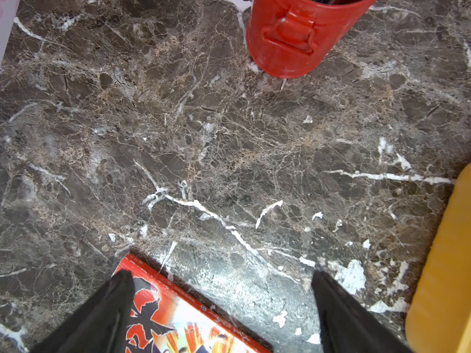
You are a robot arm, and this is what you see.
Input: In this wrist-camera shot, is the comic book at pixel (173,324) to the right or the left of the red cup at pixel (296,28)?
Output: left
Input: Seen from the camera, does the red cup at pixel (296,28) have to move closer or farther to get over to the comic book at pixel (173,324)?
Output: farther
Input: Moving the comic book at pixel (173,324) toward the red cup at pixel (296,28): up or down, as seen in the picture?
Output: up
